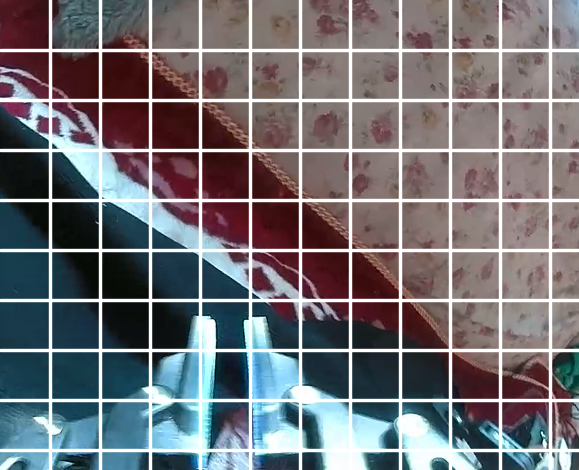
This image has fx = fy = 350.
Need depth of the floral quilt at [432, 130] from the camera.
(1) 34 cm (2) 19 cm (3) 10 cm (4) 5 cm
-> 1
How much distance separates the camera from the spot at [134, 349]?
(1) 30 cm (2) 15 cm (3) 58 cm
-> 2
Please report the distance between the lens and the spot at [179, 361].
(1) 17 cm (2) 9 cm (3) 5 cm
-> 2
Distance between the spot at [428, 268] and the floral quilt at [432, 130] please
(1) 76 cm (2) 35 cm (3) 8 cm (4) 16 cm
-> 4
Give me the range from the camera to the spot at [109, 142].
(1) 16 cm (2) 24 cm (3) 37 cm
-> 2
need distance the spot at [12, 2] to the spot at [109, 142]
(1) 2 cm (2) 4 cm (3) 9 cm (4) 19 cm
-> 4
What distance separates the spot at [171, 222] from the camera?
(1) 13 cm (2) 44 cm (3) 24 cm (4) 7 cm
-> 3
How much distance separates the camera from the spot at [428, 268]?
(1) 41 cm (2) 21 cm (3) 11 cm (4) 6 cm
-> 1
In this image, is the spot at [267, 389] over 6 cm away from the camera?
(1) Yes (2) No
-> 1
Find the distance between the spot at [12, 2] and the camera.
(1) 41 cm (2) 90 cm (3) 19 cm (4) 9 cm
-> 3
